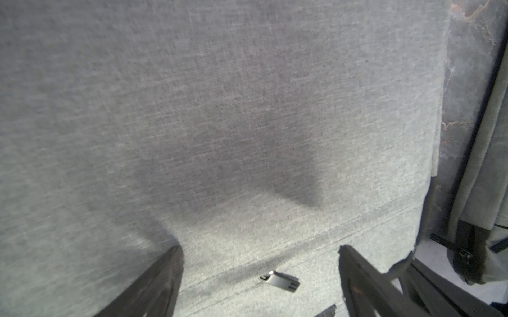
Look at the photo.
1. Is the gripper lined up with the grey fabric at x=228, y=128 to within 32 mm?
no
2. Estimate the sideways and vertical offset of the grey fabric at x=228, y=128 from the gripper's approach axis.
left 13 mm / up 61 mm
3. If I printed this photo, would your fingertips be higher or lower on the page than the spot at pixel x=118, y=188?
lower
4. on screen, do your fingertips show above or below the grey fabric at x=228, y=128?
below
